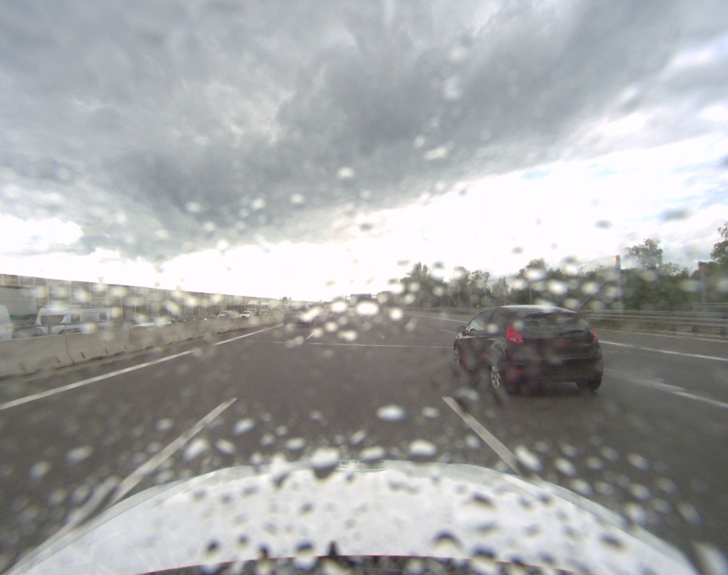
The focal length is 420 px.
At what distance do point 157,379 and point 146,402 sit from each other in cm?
243

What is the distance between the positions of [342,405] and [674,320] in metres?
19.0

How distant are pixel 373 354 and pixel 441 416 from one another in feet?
23.0

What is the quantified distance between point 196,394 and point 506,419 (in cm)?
512

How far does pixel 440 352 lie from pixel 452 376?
4474mm

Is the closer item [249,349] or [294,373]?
[294,373]

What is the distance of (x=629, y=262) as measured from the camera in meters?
62.8

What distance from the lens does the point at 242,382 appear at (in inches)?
323

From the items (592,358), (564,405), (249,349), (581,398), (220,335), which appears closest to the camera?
(592,358)

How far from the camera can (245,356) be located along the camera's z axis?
12853 mm

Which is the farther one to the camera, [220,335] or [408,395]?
[220,335]

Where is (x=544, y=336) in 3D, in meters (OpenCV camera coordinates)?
(2.39, 0.65, 5.66)

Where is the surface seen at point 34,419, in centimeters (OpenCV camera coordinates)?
(-468, 184, 563)

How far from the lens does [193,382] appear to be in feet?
27.5

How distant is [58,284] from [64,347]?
46464 millimetres

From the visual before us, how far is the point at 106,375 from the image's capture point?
9445mm

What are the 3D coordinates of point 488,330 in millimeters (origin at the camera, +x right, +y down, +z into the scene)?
(2285, 797, 7847)

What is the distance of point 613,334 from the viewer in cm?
1853

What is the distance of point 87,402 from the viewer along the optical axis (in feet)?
21.5

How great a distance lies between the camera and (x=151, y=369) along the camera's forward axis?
34.0 feet

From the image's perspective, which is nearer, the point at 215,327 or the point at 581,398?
the point at 581,398

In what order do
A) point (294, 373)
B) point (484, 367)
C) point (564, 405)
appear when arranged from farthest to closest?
point (294, 373) > point (484, 367) > point (564, 405)

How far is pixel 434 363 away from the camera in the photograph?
35.2 ft
